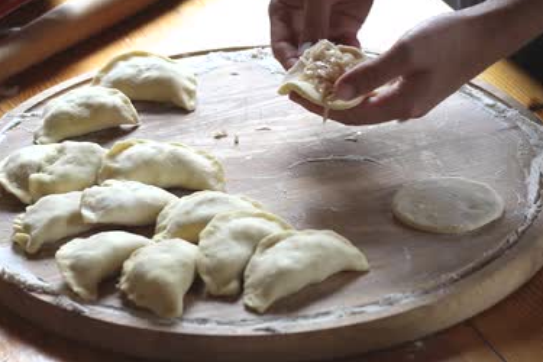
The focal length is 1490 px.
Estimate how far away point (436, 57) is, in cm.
97.4
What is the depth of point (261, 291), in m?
0.933
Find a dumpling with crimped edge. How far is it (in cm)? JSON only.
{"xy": [162, 165], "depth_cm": 104.6}
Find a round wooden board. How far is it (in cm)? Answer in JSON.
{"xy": [307, 200], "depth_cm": 103.5}
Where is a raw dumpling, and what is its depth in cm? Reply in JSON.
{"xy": [296, 264], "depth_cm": 93.6}
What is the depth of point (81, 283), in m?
0.953
